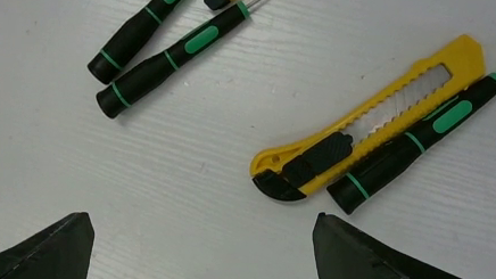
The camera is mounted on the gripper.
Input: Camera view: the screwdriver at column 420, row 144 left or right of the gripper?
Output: Right.
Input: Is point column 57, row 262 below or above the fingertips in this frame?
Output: Below.
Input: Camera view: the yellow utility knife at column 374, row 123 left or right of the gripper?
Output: Right.
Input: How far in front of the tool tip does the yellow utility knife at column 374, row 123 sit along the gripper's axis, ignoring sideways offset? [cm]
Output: About 8 cm.
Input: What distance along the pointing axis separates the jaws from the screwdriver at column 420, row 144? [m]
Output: About 0.07 m.
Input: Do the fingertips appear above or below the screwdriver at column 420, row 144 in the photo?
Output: Below.
